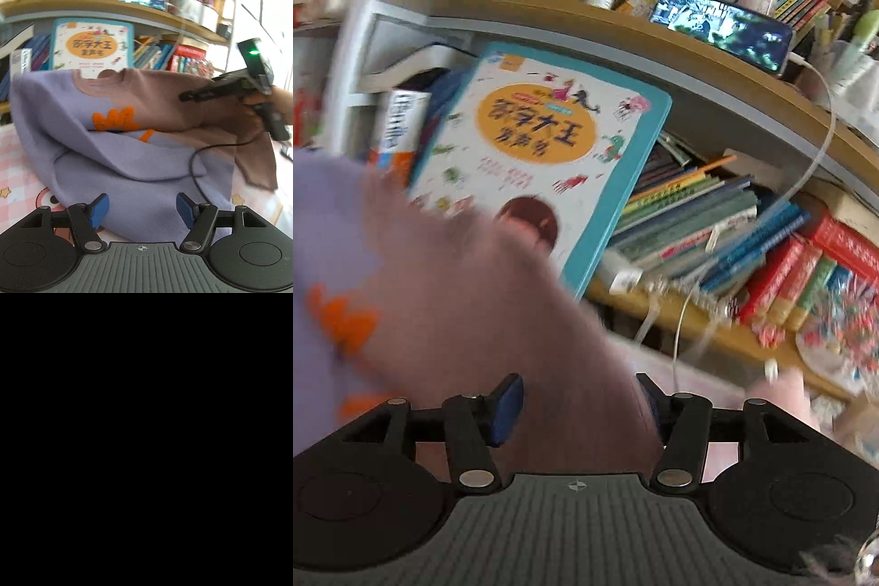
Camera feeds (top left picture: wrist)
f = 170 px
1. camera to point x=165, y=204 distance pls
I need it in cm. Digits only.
16.3
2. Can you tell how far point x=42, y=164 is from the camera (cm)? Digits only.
19.9
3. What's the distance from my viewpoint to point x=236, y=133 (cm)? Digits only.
30.4
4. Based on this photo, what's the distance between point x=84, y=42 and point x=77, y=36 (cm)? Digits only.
3.0
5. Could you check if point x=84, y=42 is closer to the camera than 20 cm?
No
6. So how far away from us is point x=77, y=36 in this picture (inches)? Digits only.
14.4
